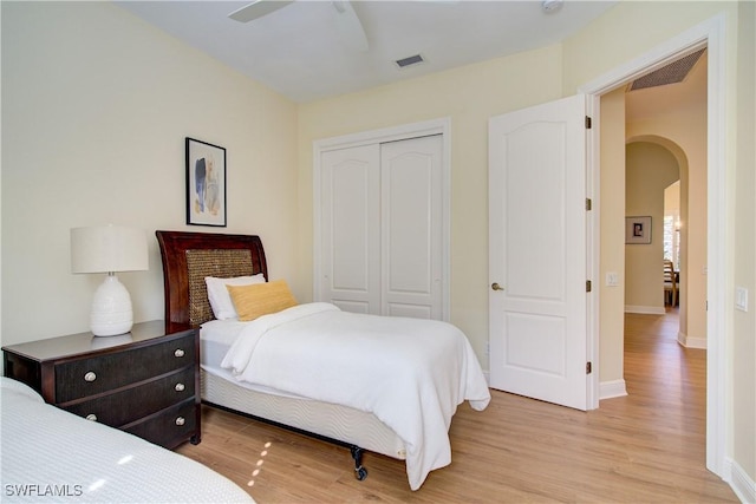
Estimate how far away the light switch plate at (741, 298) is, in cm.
180.3
